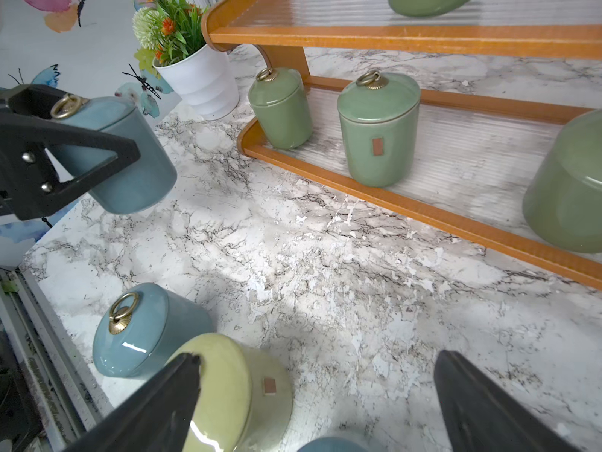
camera range to the point at x=74, y=274 - 410 millimetres.
spatial distance the point at x=105, y=391 to the point at x=264, y=225 - 248 millimetres.
the point at x=264, y=225 depth - 340 millimetres.
